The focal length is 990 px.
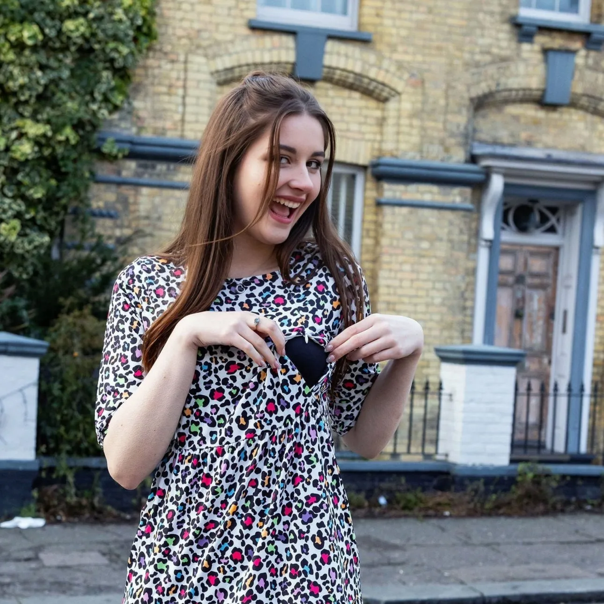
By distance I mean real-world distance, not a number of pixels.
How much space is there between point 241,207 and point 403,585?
478 cm

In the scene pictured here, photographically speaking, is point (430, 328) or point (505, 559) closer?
point (505, 559)

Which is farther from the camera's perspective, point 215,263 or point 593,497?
point 593,497

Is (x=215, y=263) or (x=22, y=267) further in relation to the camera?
(x=22, y=267)

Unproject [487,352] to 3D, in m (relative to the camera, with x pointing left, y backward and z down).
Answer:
(-1.65, -8.84, 0.45)

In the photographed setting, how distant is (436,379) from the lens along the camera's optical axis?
10.6m

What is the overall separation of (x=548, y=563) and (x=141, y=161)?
5384 millimetres

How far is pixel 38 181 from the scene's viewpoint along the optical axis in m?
9.12

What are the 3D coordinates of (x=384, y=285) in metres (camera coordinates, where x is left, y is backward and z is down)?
(-0.88, -10.52, -0.18)

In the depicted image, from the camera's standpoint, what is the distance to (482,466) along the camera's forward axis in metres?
8.94

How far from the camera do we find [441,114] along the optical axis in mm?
10711

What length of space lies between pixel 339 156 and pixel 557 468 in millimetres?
3935

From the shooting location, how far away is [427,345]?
420 inches

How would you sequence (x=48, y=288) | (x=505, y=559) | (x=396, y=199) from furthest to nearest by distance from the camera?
(x=396, y=199)
(x=48, y=288)
(x=505, y=559)

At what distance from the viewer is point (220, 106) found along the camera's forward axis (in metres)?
2.09

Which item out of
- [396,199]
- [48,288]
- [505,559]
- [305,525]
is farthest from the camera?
[396,199]

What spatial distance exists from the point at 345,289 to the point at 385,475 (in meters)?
6.85

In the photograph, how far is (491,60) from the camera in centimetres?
1079

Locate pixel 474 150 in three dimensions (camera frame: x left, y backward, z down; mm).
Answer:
(-1867, -10750, -1644)

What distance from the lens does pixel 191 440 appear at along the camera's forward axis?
6.44 feet

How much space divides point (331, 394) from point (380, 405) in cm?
12

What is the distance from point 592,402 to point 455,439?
124 inches

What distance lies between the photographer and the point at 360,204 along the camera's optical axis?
10734mm
